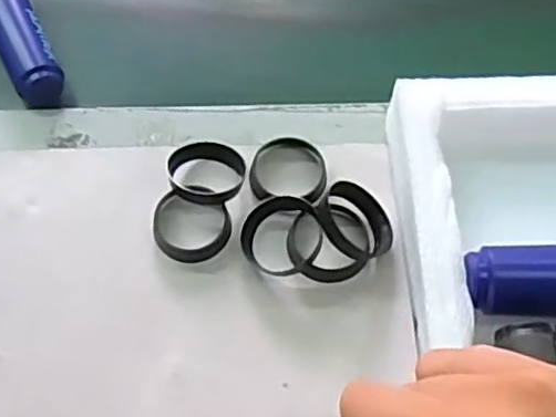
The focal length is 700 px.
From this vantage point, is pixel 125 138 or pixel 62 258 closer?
pixel 62 258

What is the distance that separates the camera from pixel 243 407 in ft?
1.152

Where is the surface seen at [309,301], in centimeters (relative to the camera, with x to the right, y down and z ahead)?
(1.6, 4.8, 37.0)

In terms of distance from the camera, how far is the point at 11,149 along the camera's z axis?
409mm

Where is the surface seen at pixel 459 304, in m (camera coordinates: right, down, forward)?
(0.080, 0.043, 0.325)

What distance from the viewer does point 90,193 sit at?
1.304 feet

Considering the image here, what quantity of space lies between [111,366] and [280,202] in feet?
0.403

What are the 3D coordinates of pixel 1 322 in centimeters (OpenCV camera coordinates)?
(-14.4, 6.0, 35.5)

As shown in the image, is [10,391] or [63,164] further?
[63,164]

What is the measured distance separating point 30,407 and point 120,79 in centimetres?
26.3

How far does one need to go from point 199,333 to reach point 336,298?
0.073 meters

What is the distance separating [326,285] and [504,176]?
0.356 ft

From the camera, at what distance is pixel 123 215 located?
388 mm

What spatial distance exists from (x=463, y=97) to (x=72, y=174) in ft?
0.733

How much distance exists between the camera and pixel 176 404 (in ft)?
1.134

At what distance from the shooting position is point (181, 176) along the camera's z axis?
397 millimetres

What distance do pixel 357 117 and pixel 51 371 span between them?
22.5 cm

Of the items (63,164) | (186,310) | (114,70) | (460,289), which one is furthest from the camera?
(114,70)

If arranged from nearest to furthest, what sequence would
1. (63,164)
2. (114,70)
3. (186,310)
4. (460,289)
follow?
(460,289) → (186,310) → (63,164) → (114,70)

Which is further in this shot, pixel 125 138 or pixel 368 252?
pixel 125 138

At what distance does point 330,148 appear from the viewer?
16.09 inches

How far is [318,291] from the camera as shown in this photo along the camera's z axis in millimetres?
372

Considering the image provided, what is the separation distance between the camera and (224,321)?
36.3 centimetres
